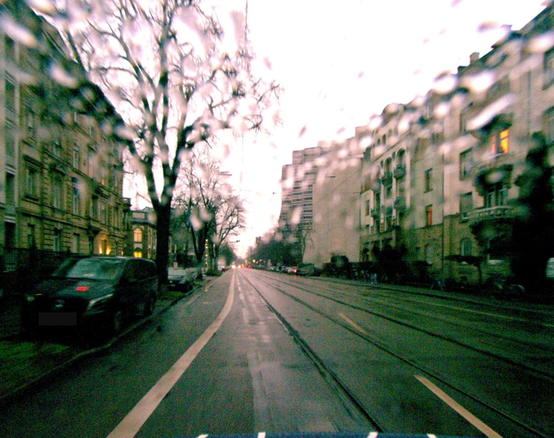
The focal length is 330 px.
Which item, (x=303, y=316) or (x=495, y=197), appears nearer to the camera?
(x=303, y=316)

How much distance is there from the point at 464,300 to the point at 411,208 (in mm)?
20959

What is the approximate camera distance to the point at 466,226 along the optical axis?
2762 centimetres

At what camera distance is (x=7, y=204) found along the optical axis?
1936cm

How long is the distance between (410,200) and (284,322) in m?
30.0

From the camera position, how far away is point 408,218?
3549 cm

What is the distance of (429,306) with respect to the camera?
13194 millimetres

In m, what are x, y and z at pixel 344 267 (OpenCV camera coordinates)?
(7.75, 5.66, 37.88)

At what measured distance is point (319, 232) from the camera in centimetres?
7829

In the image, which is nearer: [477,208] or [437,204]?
[477,208]

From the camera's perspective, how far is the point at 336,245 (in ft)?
209

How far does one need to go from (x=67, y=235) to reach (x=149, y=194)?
51.2ft

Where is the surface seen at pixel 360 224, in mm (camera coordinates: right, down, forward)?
(13698, 1177, 55803)

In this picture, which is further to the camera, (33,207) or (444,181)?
(444,181)

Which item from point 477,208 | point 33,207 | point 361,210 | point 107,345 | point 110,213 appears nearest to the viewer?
point 107,345

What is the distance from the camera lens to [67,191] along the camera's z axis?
26.0 meters

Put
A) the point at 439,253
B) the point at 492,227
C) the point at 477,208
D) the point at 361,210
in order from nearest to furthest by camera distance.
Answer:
the point at 492,227 → the point at 477,208 → the point at 439,253 → the point at 361,210

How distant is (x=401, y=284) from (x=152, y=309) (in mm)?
19288

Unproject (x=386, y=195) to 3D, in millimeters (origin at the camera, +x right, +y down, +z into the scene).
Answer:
(13147, -2622, 41388)

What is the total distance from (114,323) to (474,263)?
22.1 metres

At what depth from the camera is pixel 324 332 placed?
7620mm

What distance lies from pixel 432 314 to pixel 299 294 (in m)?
8.03

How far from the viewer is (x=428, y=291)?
63.5 feet
